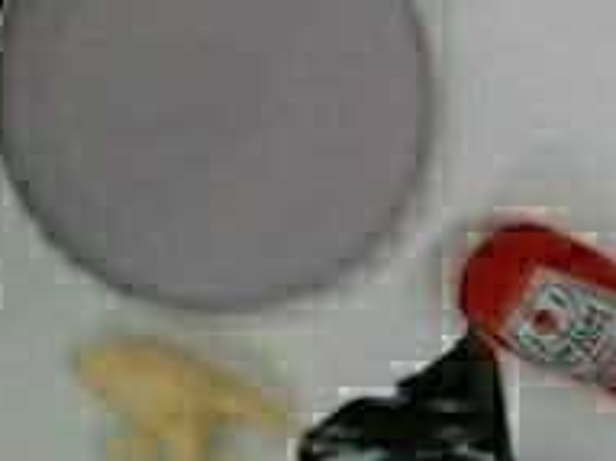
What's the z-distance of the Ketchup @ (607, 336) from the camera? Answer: About 53.5 centimeters.
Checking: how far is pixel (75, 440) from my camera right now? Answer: Estimated at 59.6 centimeters.
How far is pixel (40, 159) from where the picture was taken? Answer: About 58.1 centimeters.
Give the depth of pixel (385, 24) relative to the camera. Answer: Estimated at 56.9 centimeters.
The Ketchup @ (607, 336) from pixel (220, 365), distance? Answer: I get 22.1 centimeters.
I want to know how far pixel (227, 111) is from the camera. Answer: 58.1 centimeters.
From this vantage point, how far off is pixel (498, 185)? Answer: 57.1 centimeters, roughly.
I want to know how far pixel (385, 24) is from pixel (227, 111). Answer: I'd say 10.4 centimeters.
